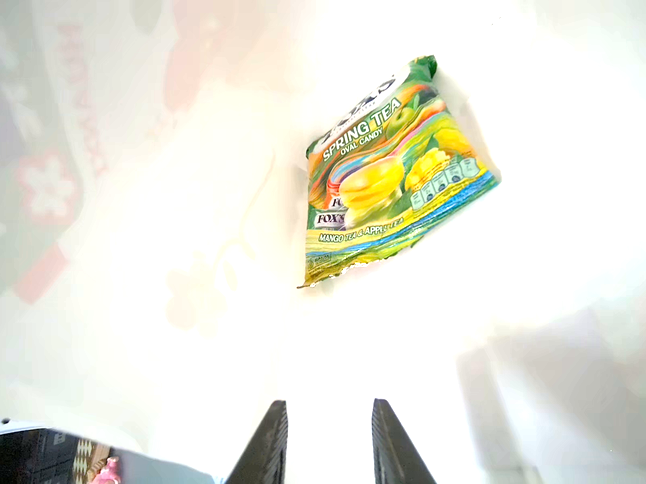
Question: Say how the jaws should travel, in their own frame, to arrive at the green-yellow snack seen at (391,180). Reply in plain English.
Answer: Your fingertips get to the green-yellow snack seen at (391,180) if you move the hand 1.9 in to the right, 1.9 in up and 5.5 in forward.

